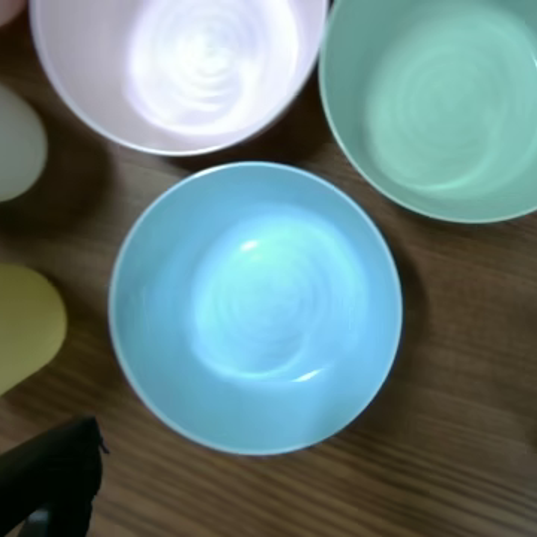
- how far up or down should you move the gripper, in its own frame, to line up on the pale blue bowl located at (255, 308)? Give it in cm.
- Go 5 cm down.
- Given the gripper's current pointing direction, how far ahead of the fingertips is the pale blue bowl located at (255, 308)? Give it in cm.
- Around 14 cm to go.
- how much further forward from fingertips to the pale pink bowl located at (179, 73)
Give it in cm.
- 19 cm more.
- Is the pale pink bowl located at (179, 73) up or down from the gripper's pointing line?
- Shift up.
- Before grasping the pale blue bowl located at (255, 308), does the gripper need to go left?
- Yes
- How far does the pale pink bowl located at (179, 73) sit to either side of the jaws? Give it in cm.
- About 8 cm left, I think.
